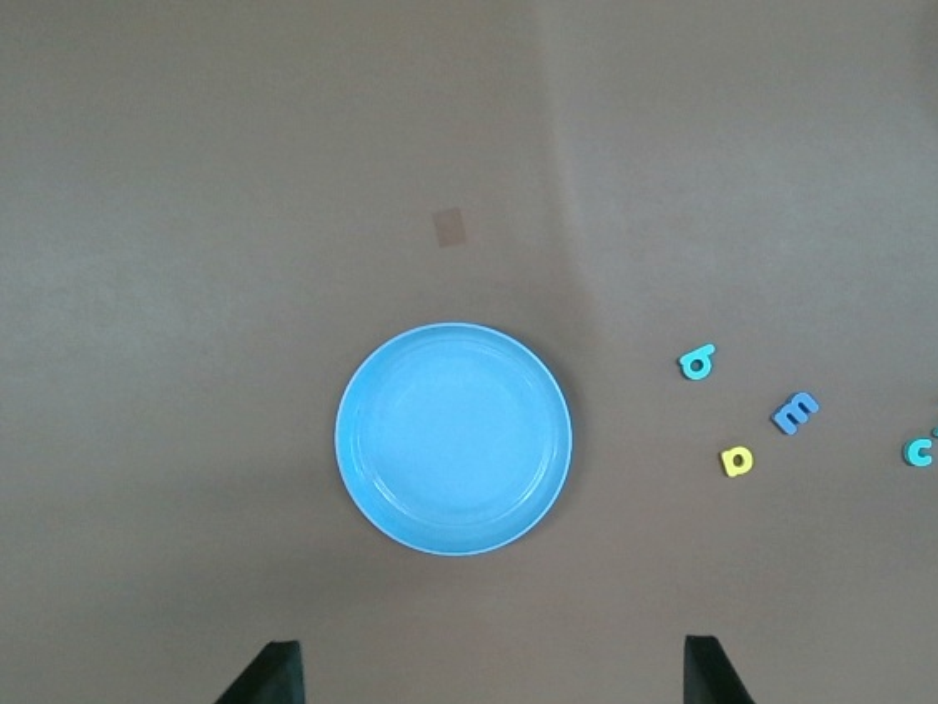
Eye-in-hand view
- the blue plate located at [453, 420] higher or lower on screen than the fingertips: higher
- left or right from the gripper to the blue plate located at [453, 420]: left
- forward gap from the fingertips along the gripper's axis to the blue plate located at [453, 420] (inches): 15.6
